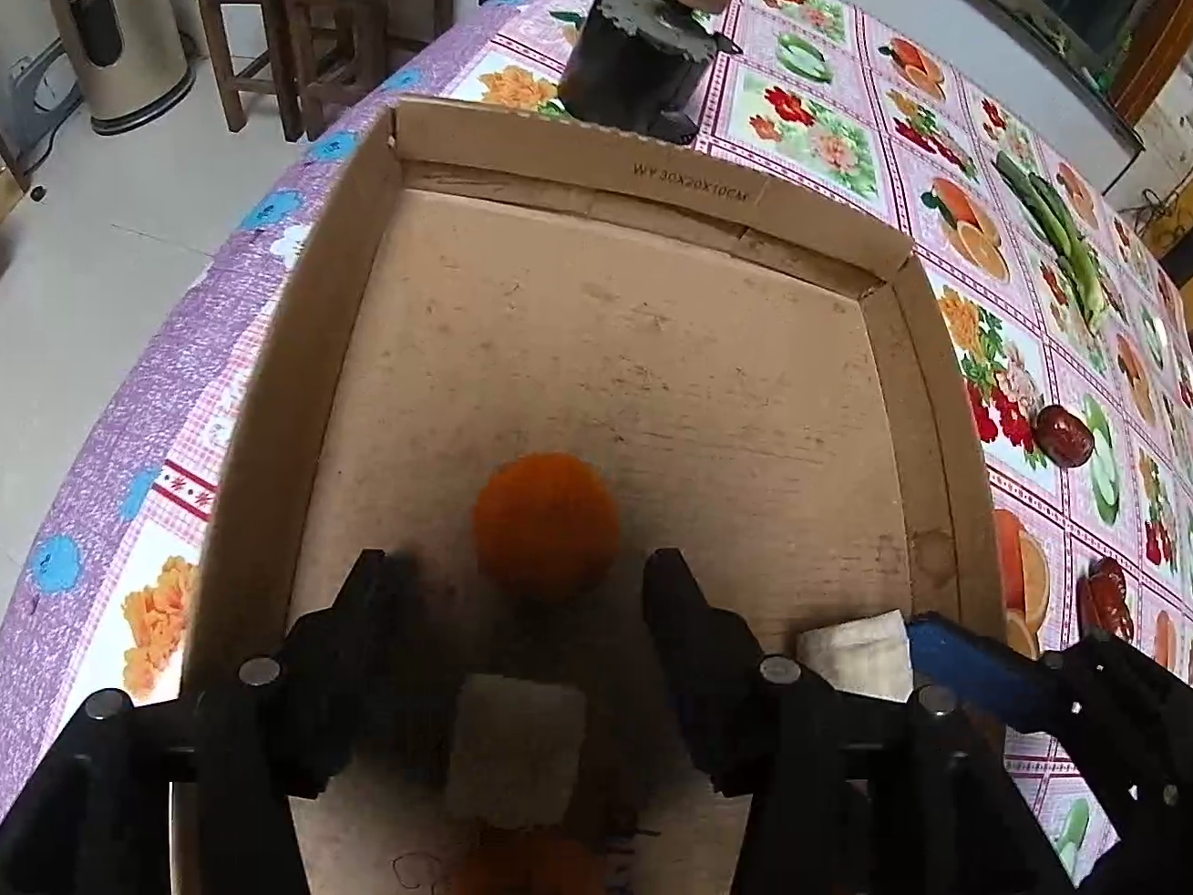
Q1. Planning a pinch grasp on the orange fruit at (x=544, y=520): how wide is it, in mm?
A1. Approximately 32 mm.

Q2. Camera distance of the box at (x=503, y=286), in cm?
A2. Approximately 17.3 cm.

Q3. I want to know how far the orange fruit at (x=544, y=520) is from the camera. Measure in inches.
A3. Approximately 4.5 in.

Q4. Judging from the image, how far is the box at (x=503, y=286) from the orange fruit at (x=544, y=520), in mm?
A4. Approximately 85 mm.

